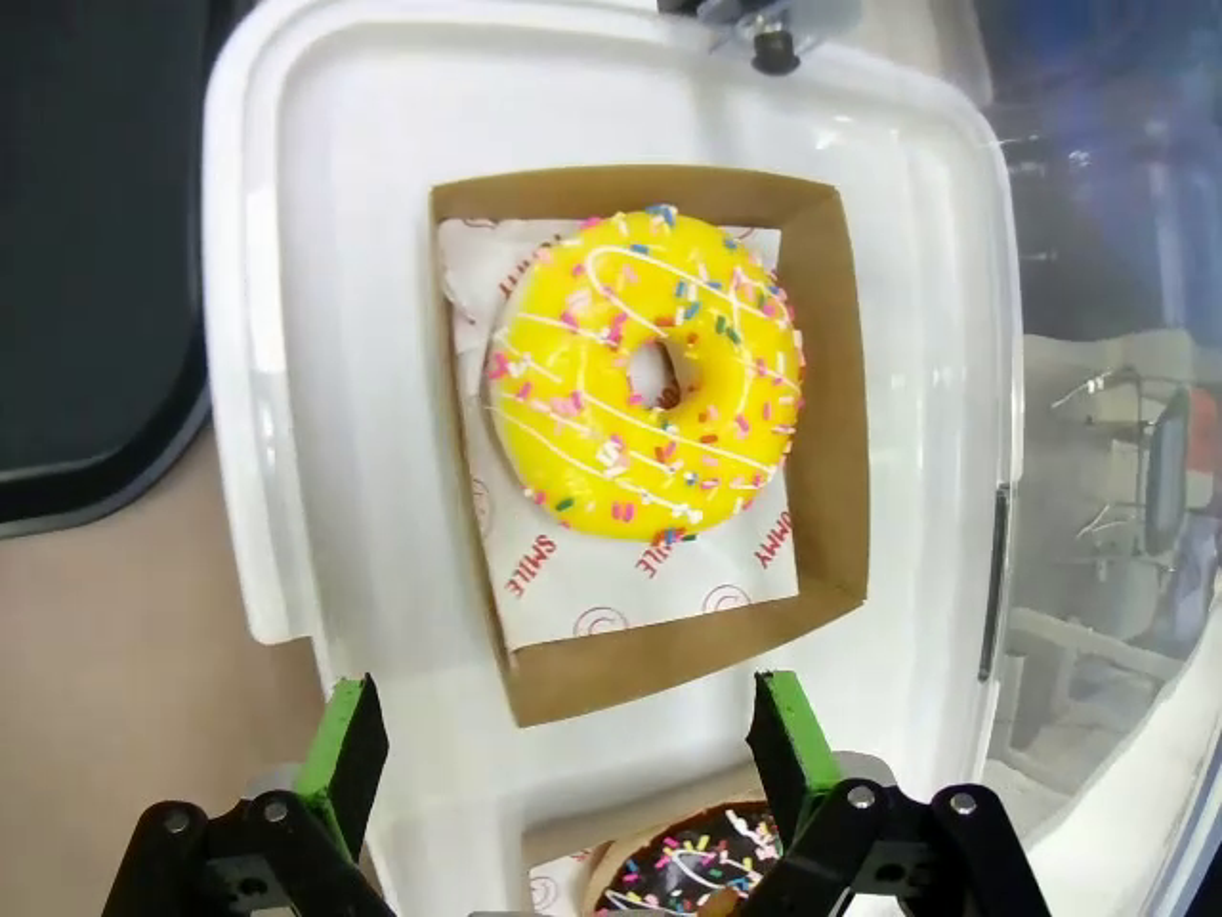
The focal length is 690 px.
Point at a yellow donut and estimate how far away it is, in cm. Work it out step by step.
Location: (617, 467)
Endpoints: (577, 530), (717, 227)
Span in the image = √((717 − 577)² + (530 − 227)²) = 334 px
True span ≈ 9.2 cm
Distance = focal length × true span ÷ span in the image = 690 × 9.2 ÷ 334 = 19.0 cm
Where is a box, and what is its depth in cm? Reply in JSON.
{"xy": [562, 679], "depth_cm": 19.5}
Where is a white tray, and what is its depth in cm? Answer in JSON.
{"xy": [350, 106], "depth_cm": 15.8}
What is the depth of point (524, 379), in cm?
16.7
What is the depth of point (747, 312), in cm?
18.2
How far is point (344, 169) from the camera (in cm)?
16.2
